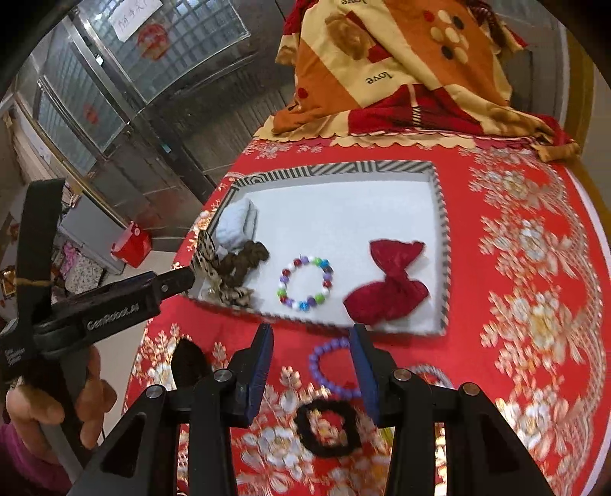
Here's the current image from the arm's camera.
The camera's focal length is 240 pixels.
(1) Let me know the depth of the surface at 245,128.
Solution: 31.2 in
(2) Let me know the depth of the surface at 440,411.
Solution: 2.4 in
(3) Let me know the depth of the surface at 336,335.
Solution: 9.3 in
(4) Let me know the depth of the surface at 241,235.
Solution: 12.5 in
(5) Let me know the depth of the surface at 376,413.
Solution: 2.6 in
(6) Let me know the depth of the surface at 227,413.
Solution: 2.5 in
